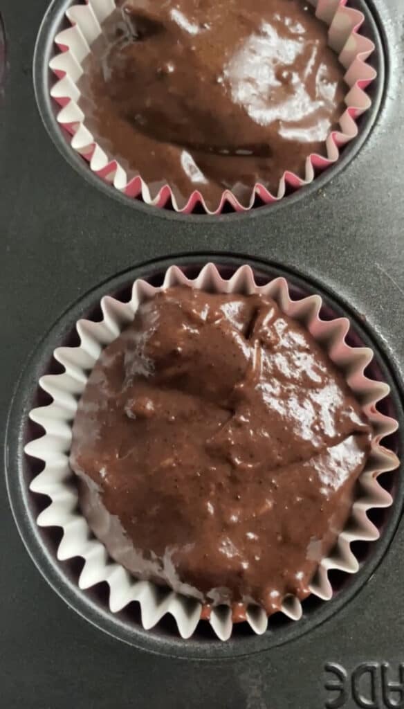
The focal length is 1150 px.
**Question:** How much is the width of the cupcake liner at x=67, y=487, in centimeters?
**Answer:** That'd be about 6.5cm.

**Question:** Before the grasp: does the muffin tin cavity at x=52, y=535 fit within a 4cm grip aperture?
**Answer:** no

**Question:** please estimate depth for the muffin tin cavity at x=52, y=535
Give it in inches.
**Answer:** Roughly 8.1in.

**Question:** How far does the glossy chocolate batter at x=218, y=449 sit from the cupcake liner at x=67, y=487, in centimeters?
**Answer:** Around 3.1cm.

